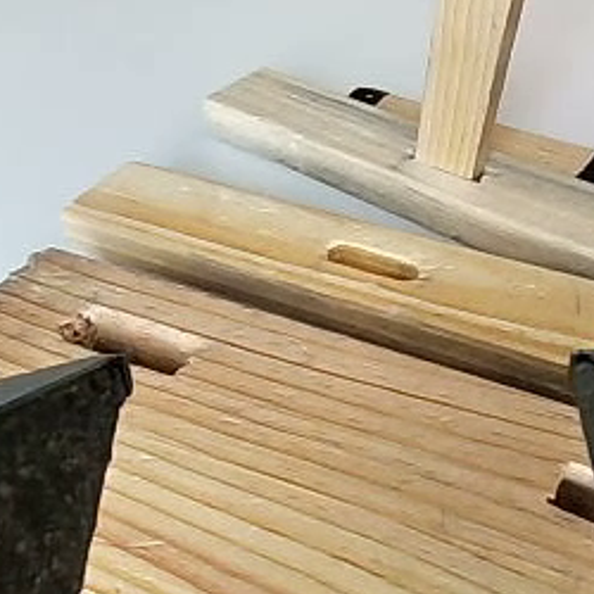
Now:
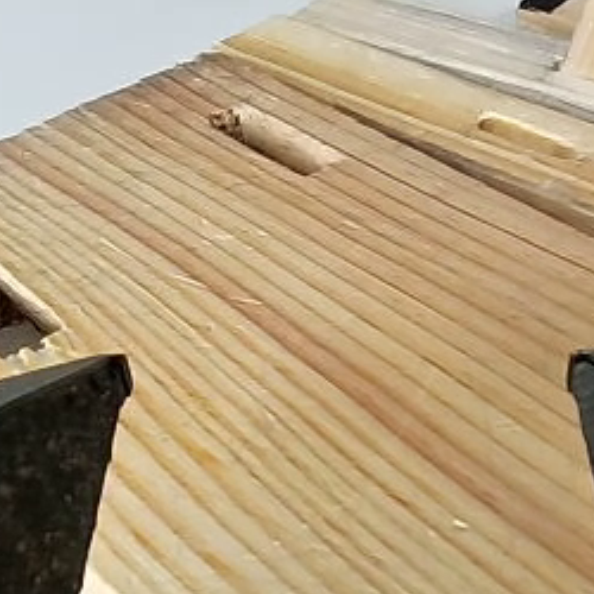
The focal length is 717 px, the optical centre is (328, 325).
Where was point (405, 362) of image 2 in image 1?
[317, 567]
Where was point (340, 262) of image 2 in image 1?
[230, 468]
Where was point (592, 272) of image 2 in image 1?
[460, 408]
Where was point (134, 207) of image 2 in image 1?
hidden
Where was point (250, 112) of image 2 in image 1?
[99, 312]
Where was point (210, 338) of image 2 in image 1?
out of view
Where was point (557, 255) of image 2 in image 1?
[425, 399]
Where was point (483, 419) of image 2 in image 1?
out of view
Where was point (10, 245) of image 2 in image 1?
out of view
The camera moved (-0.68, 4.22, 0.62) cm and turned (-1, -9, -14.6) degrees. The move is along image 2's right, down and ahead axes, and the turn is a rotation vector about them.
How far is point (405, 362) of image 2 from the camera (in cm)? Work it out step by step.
Same point in image 1: (317, 567)
Lens distortion: small
Corrected for the turn = (317, 567) rotated by (1, 9, 14.6) degrees = (369, 558)
Disparity in y = 558 - 362 = 196 px
Pixels from centre = 558 - 325 = 233 px
Depth = (focal length · move down - pixels from centre · move ahead) / disparity = (717 · 4.22 - 233 · 0.62) / 196 = (3025.74 - 144.46) / 196 = 2881.28 / 196 = 14.7 cm
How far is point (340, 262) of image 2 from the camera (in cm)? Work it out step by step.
Same point in image 1: (230, 468)
Lens distortion: small
Corrected for the turn = (230, 468) rotated by (1, 9, 14.6) degrees = (311, 439)
Disparity in y = 439 - 262 = 177 px
Pixels from centre = 439 - 325 = 114 px
Depth = (focal length · move down - pixels from centre · move ahead) / disparity = (717 · 4.22 - 114 · 0.62) / 177 = (3025.74 - 70.68) / 177 = 2955.06 / 177 = 16.7 cm
